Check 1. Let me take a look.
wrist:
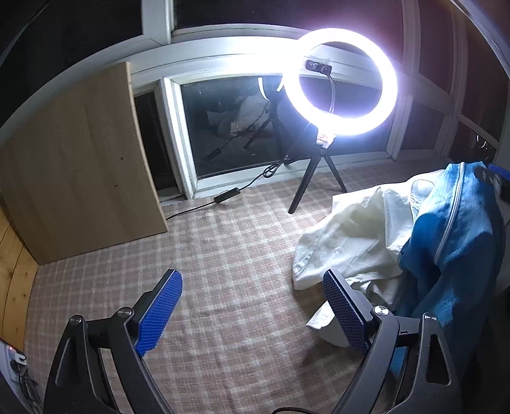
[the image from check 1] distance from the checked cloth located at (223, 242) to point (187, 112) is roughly 327 millimeters
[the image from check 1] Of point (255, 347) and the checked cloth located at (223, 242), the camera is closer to point (255, 347).
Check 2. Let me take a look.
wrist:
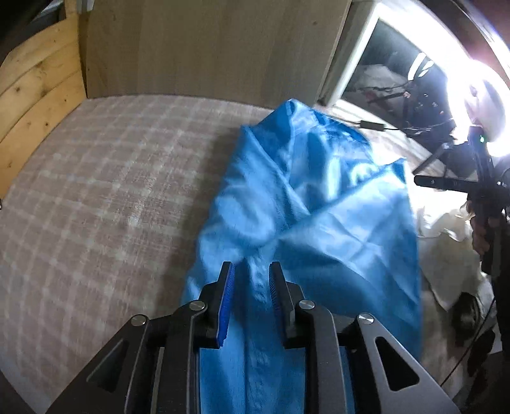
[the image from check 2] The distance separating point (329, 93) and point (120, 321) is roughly 565 millimeters.
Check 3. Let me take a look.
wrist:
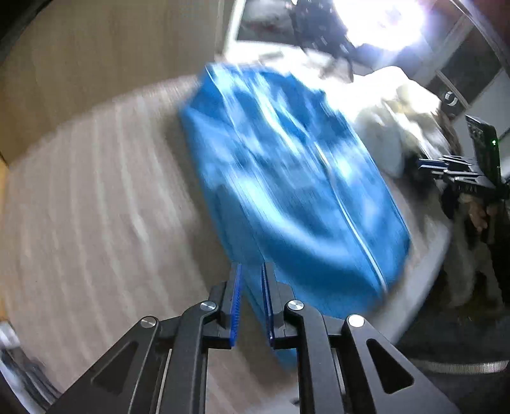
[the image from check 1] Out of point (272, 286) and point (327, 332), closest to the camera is point (327, 332).
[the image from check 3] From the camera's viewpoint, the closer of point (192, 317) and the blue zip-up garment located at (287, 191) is point (192, 317).
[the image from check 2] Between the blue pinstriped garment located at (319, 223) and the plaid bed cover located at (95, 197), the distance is 254 millimeters.
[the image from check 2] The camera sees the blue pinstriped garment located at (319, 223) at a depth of 175 millimeters.
